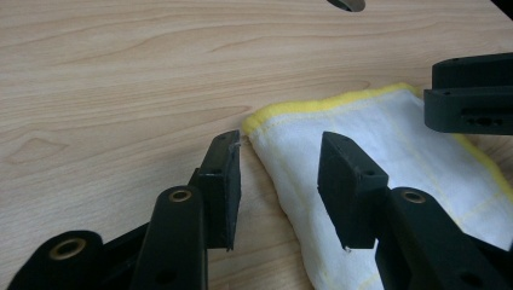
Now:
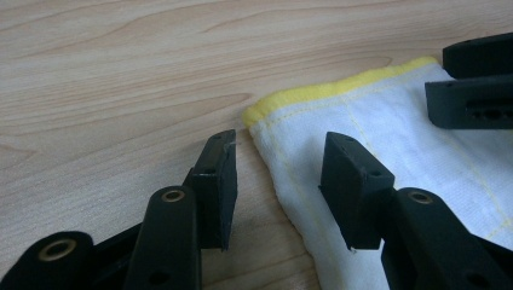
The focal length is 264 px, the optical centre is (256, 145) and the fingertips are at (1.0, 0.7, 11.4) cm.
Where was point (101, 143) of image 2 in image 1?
[123, 141]
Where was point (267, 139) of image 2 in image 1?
[265, 142]
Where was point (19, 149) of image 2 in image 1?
[54, 142]
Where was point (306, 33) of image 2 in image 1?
[298, 57]
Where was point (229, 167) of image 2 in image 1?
[234, 167]
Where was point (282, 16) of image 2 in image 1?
[278, 41]
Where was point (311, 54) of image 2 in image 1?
[302, 76]
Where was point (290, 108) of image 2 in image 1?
[282, 116]
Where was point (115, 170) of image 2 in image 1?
[135, 165]
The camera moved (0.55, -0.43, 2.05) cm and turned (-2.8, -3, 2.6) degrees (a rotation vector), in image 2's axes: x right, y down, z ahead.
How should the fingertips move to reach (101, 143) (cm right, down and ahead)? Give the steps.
Same point in image 1: (123, 141)
Lens distortion: small
With the camera's turn undone = (123, 141) rotated by (2.8, 3, -2.6) degrees = (139, 134)
Disparity in x = 139 - 101 = 38 px
Pixels from centre = 139 - 256 = -117 px
Depth = (focal length * move right - pixels from centre * move ahead) / disparity = (264 * 0.55 - (-117) * 2.05) / 38 = (145.2 - (-239.85)) / 38 = 385.05 / 38 = 10.1 cm
Right of the camera = (x - centre x) * depth / focal length = (101 - 256) * 10.1 / 264 = -5.9 cm
Down from the camera = (y - centre y) * depth / focal length = (143 - 145) * 10.1 / 264 = -0.1 cm
From the fingertips = (right, down, depth) - fingertips = (-5.9, -0.1, 10.1) - (1.0, 0.7, 11.4) = (-6.9, -0.8, -1.3) cm
Between the fingers? no
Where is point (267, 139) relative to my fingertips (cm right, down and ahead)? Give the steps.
Same point in image 1: (265, 142)
Lens distortion: small, but there's too little parallax to triangulate reliably
Estimated depth: about 10.1 cm
Right of the camera = (x - centre x) * depth / focal length = (267 - 256) * 10.1 / 264 = 0.4 cm
Down from the camera = (y - centre y) * depth / focal length = (139 - 145) * 10.1 / 264 = -0.2 cm
From the fingertips = (right, down, depth) - fingertips = (0.4, -0.2, 10.1) - (1.0, 0.7, 11.4) = (-0.6, -0.9, -1.3) cm
Between the fingers? maybe
